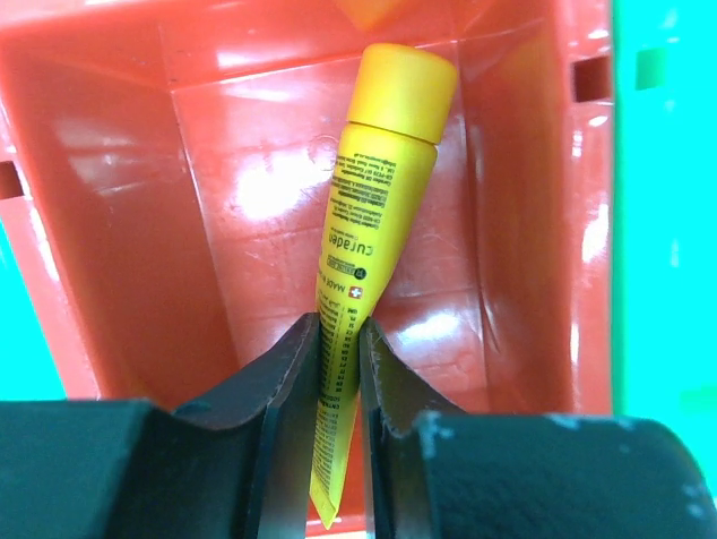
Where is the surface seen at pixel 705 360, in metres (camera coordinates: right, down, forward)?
(0.133, 0.035, 0.169)

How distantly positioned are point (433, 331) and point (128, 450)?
149 mm

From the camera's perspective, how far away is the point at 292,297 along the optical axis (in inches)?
6.74

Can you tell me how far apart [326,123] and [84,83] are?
0.237ft

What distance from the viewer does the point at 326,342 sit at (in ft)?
0.441

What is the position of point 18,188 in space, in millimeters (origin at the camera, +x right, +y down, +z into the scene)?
(-78, -19, 100)

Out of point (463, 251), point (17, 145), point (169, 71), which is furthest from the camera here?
point (463, 251)

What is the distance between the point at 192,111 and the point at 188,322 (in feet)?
0.239

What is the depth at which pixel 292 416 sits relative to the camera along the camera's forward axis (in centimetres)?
8.9

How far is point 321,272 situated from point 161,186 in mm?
61

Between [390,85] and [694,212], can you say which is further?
[694,212]

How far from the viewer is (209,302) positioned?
0.164 meters

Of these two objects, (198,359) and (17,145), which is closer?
(17,145)

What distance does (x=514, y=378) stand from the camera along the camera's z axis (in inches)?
6.20

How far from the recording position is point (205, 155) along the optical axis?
0.158 m

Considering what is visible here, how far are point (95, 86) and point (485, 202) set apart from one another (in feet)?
0.406

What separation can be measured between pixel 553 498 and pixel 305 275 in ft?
0.472

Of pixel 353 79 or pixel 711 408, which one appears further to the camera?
pixel 711 408

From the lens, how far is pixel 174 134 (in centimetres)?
15.3

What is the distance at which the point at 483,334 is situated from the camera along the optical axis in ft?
0.568

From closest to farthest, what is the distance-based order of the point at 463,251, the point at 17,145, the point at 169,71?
the point at 17,145, the point at 169,71, the point at 463,251

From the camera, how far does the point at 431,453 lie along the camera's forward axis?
0.104 ft

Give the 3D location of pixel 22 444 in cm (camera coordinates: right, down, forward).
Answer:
(-2.4, 1.3, 3.1)
